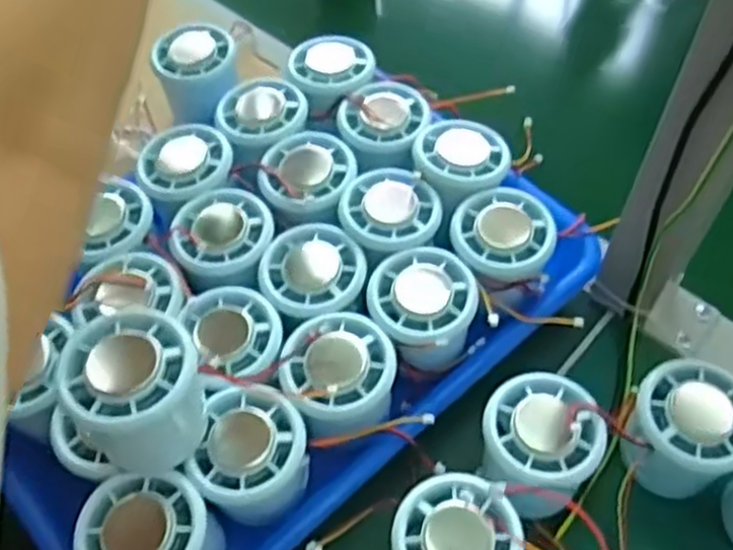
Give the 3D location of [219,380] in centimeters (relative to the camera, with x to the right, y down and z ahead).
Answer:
(-7.1, 5.1, 36.6)

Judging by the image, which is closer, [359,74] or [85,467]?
[85,467]

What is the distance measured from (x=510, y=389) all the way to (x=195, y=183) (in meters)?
0.215

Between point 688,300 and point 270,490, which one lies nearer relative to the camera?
point 270,490

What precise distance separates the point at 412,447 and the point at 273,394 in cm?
7.5

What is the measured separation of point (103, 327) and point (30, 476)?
9.7 centimetres

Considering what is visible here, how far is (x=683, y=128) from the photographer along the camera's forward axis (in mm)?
327

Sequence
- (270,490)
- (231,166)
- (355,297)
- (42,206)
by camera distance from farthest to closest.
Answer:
(231,166) > (355,297) > (270,490) > (42,206)

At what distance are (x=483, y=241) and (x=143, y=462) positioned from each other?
20.5 centimetres

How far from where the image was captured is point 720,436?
352mm

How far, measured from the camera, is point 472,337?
0.424m

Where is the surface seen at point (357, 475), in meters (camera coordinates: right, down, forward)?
(-0.004, 0.099, 0.373)

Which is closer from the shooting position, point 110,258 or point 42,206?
point 42,206

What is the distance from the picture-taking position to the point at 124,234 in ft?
1.392

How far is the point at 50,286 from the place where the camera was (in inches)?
9.01

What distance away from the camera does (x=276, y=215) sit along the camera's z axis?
0.437 meters

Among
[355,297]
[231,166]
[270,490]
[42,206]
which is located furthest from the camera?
[231,166]

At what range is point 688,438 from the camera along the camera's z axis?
1.160ft

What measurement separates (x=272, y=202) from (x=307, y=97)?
0.276 feet

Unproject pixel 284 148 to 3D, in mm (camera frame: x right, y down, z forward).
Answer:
(-48, -75, 448)

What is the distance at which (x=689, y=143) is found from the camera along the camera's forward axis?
1.085 feet

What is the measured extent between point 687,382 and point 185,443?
244 millimetres

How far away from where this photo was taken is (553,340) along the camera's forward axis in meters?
0.444
